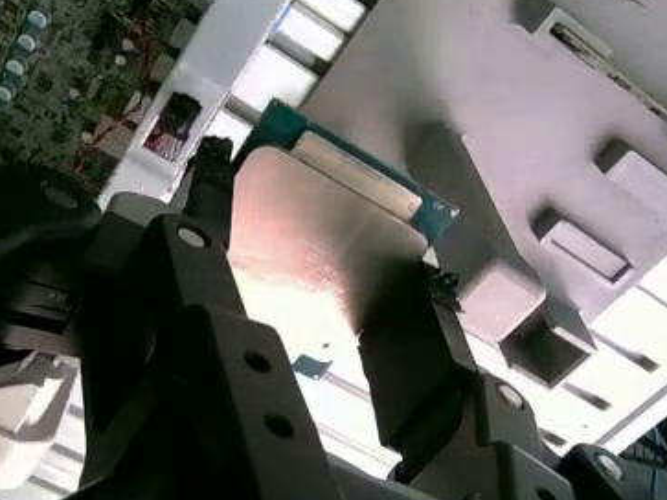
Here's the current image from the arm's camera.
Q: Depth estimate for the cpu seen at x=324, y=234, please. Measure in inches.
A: 5.7 in
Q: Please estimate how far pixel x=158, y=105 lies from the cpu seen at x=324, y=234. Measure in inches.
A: 3.1 in
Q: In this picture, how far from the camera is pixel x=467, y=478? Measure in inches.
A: 4.0 in
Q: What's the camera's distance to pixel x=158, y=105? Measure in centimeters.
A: 19.8 cm
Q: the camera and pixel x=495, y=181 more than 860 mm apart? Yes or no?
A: no
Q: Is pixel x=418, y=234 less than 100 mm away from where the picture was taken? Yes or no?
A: no
